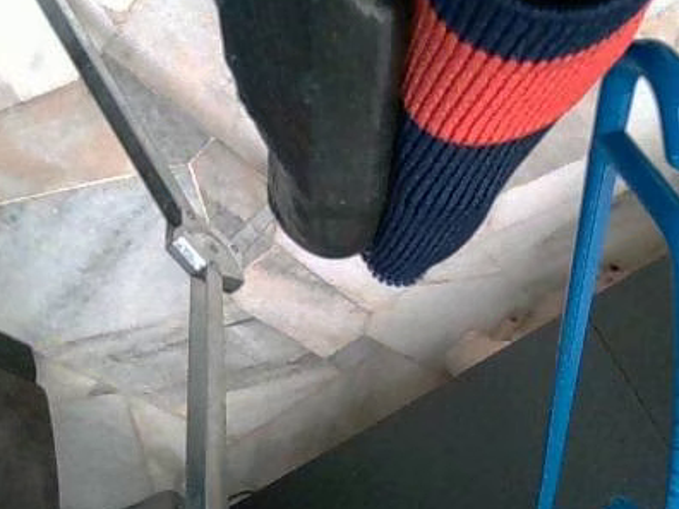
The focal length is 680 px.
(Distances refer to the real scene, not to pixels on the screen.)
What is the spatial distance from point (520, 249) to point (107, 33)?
26.41 inches

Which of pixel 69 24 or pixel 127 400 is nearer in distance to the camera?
pixel 69 24

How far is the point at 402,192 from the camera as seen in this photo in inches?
2.87

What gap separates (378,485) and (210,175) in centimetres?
47.0

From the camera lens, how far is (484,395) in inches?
35.22

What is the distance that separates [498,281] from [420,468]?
0.367 m

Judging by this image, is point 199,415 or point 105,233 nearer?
point 199,415

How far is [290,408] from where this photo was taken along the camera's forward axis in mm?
1240

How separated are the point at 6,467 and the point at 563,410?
77.4 cm

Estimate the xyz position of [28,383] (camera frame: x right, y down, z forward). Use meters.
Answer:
(-0.427, 0.176, 0.940)

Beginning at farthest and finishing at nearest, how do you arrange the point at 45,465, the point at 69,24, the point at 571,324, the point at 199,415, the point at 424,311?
the point at 424,311 > the point at 45,465 > the point at 69,24 > the point at 199,415 > the point at 571,324

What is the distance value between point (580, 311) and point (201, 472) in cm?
28.2

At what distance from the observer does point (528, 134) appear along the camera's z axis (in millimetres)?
64

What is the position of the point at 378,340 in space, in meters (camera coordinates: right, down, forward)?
(0.065, 0.145, 1.161)

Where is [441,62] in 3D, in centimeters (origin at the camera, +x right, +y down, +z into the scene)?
(0.9, -1.7, 6.2)

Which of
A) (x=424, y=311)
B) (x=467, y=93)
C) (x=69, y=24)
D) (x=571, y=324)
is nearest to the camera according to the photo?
(x=467, y=93)

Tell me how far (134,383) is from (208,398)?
693 mm

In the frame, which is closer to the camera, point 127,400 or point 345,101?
point 345,101

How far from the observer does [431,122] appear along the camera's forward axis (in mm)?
64

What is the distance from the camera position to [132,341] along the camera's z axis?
104.6 cm

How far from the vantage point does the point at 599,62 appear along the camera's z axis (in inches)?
2.49

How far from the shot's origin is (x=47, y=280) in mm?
937

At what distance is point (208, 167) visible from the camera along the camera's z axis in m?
0.876
